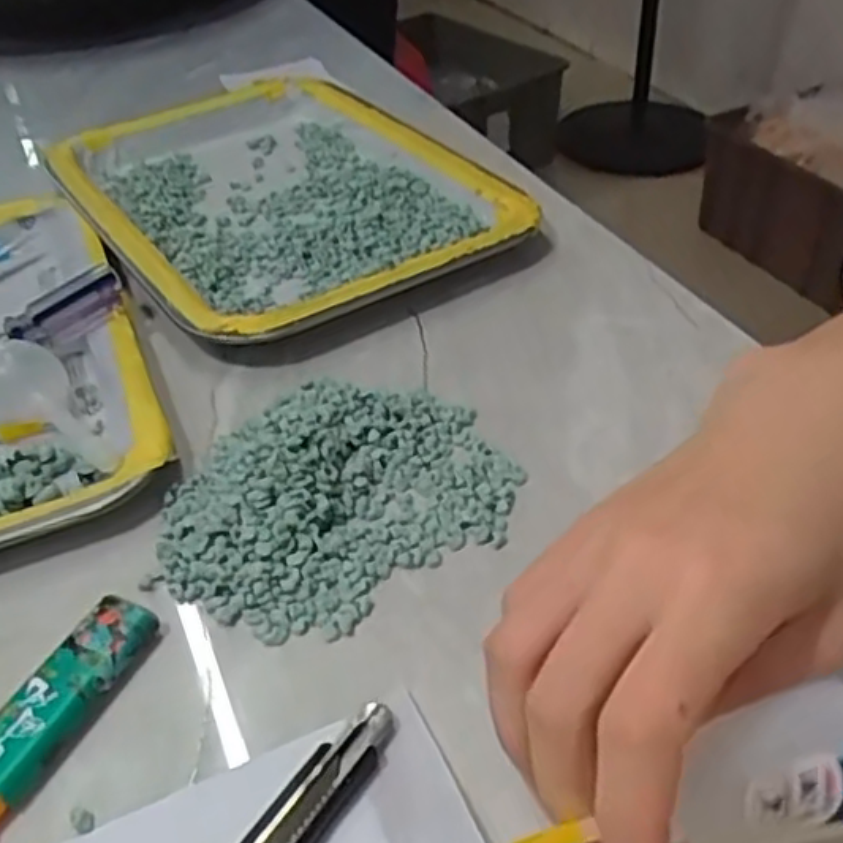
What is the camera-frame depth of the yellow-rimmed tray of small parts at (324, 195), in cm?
50.9
